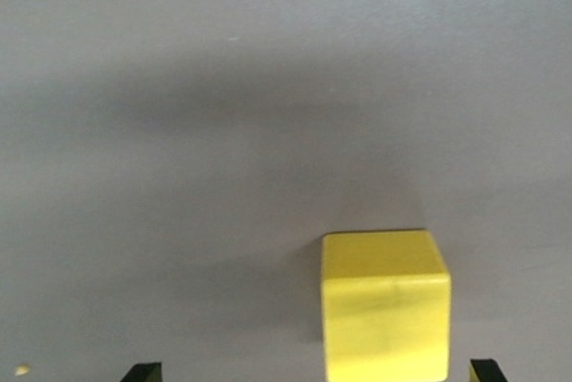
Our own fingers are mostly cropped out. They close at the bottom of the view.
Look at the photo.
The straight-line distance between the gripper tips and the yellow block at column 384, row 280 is 5.0 centimetres.
